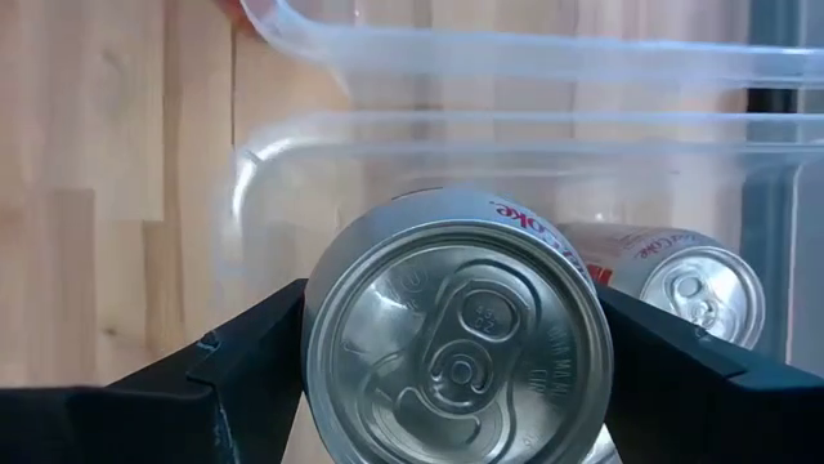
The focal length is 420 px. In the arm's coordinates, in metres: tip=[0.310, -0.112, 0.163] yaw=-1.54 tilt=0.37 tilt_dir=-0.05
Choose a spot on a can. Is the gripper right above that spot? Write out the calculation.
Can: pixel (456, 349)
Going straight down, the gripper lands at: (448, 301)
Gap right in the image ≈ -0.002 m
Gap up in the image ≈ -0.005 m
Image right, in the arm's axes = (cos(yaw), sin(yaw)) = (cos(-1.54), sin(-1.54)) = (0.031, -1.000)
Image up, in the arm's axes = (-sin(yaw), cos(yaw)) = (1.000, 0.031)
Move = gap right × image right + gap up × image up = -0.002 × (0.031, -1.000) + (-0.005) × (1.000, 0.031) = (-0.005, 0.002) m
Goal = tip + move = (0.310, -0.112) + (-0.005, 0.002) = (0.305, -0.110) m
Length of the move = √((-0.005)² + 0.002²) = 0.005 m
Lined up (within 0.02 m)? 0.005 < 0.02, so yes
